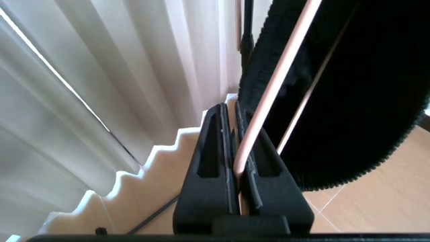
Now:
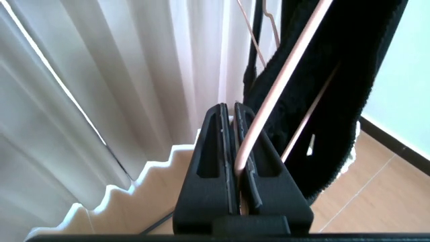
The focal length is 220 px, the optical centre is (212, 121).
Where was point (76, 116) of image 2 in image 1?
[78, 106]
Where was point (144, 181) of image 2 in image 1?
[153, 165]
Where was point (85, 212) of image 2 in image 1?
[99, 198]
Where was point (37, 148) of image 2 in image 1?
[44, 139]
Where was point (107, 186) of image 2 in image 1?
[117, 172]
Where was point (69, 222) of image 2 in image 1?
[84, 207]
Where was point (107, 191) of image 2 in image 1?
[118, 177]
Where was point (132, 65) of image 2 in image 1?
[128, 50]
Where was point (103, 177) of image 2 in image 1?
[112, 164]
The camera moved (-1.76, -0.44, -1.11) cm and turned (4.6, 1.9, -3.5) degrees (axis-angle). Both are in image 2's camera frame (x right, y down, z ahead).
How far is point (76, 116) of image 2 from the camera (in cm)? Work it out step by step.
Match in image 1: (78, 106)
Lens distortion: small
Without the rotation = (78, 106) rotated by (-4.6, -1.9, 3.5) degrees = (69, 115)
Disparity in x = 69 - 76 = -7 px, too small to triangulate
Estimated depth ≈ 75.5 cm
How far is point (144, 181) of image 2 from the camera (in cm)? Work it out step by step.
Match in image 1: (153, 165)
Lens distortion: small
Without the rotation = (153, 165) rotated by (-4.6, -1.9, 3.5) degrees = (141, 180)
Disparity in x = 141 - 144 = -3 px, too small to triangulate
Estimated depth ≈ 122.3 cm
